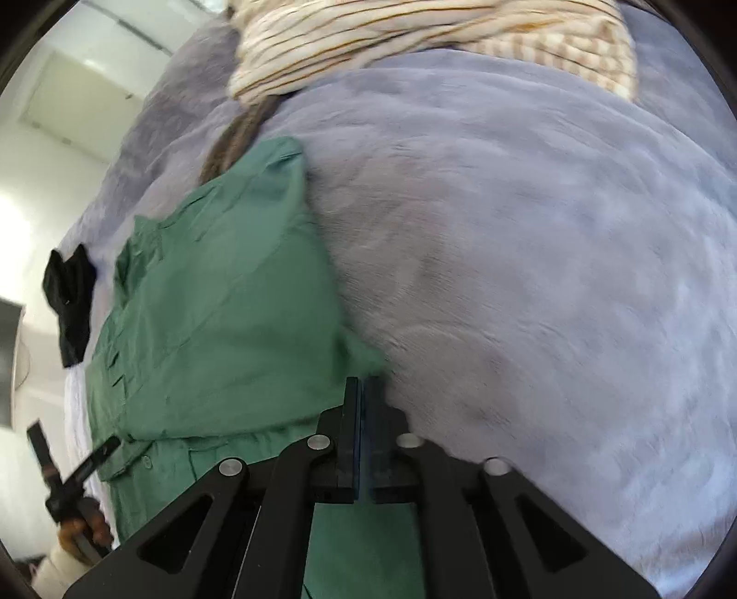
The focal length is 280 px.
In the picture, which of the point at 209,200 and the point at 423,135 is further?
the point at 209,200

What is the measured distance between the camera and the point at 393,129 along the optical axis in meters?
0.17

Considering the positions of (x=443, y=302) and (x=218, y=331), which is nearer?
(x=443, y=302)

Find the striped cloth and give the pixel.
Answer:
(414, 41)

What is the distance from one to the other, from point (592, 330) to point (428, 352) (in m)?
0.08

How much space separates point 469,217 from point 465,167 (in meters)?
0.04

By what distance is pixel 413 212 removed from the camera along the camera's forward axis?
14.5cm

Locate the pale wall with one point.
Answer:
[69, 152]

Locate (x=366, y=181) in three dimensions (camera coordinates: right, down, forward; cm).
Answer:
(0.2, -8.3, 16.4)

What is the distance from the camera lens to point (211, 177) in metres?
0.25

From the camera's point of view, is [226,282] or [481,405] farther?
[226,282]

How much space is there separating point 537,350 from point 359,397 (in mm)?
78

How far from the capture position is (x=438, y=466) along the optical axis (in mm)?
65

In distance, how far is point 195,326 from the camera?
0.627 ft

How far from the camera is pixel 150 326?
21.3 cm

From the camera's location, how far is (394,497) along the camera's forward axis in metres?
0.07

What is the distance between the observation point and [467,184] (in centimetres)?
13.8

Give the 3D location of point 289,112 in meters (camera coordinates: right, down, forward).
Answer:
(-0.077, -0.212, 0.237)

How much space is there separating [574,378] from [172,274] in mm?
307
